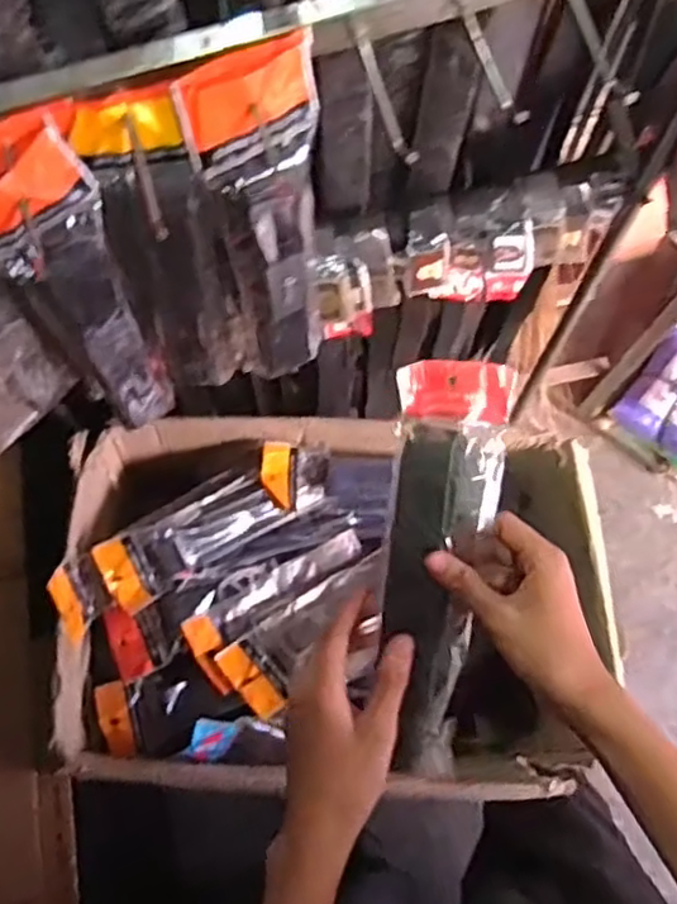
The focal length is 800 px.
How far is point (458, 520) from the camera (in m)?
0.536
